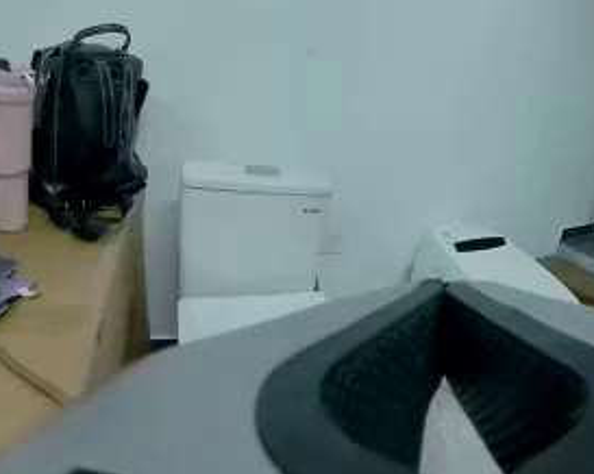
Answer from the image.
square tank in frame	yes
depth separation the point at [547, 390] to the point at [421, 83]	94 centimetres
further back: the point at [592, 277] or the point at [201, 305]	the point at [592, 277]
